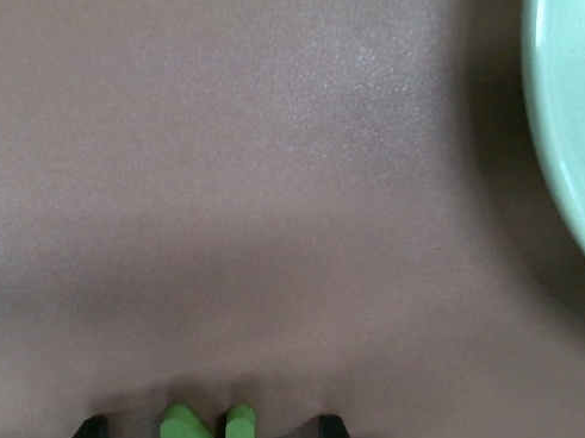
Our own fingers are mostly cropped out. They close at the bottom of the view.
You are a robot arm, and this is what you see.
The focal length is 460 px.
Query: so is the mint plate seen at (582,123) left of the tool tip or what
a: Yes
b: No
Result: b
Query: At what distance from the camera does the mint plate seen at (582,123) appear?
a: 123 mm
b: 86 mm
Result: a
